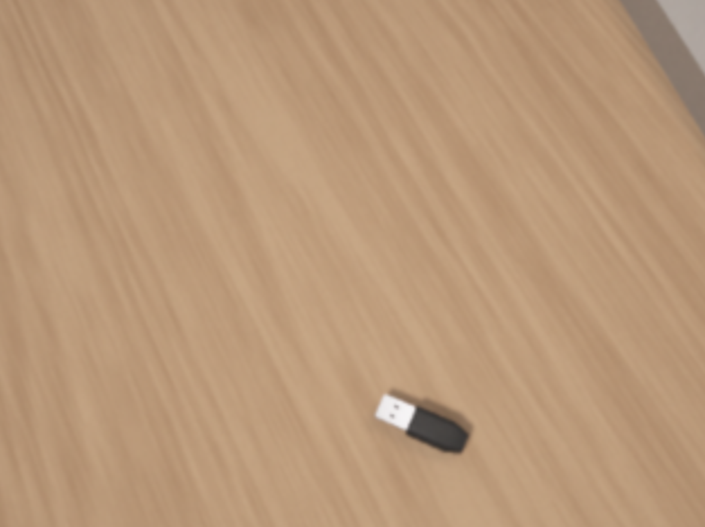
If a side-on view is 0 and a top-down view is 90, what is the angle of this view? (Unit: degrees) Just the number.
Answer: 70
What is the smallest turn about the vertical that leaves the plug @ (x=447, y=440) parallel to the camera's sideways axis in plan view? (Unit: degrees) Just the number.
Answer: 24
